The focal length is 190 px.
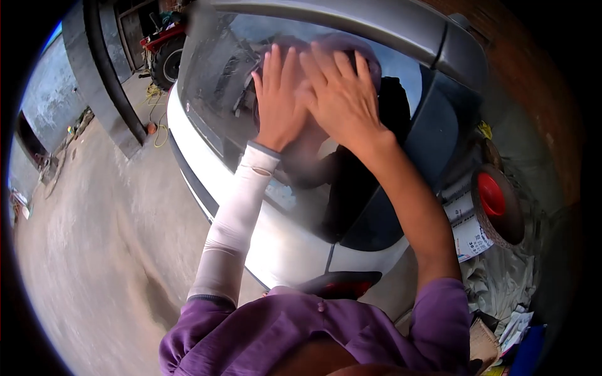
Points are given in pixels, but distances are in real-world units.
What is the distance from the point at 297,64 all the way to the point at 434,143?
0.238 meters

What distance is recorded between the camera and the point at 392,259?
49.4 centimetres

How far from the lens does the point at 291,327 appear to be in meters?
0.197

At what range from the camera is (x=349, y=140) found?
0.778ft

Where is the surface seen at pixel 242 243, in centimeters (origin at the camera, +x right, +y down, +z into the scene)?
(-10.4, 9.6, 31.5)

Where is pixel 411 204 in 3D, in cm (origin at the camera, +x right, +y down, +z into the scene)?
(14.6, 2.0, 22.6)

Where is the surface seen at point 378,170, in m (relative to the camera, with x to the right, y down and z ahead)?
(0.099, -0.024, 0.234)

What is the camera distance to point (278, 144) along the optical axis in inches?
11.61

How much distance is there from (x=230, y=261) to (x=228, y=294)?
68 mm

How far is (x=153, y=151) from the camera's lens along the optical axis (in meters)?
1.688

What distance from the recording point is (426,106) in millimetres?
215

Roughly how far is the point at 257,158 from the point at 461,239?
5.408 feet

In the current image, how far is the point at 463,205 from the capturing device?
50.27 inches

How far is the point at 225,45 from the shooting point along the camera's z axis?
31.7 centimetres

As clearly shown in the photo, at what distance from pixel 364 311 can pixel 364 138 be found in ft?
0.862

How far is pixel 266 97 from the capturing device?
0.281m
